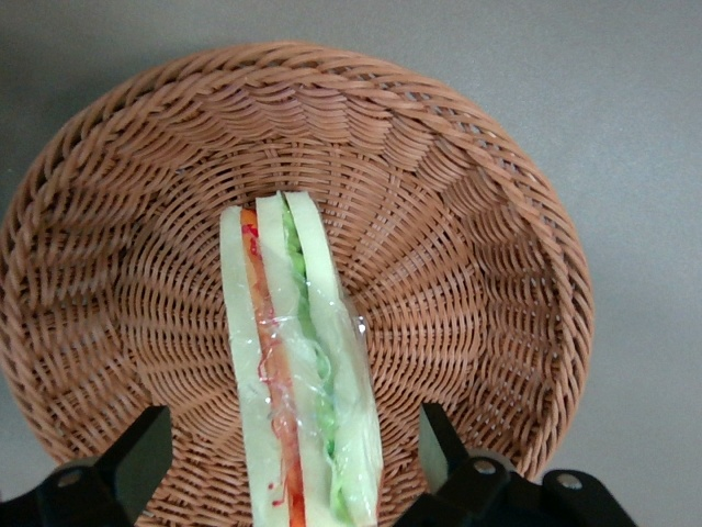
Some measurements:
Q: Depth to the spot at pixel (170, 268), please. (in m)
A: About 0.238 meters
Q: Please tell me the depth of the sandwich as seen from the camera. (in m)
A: About 0.168 meters
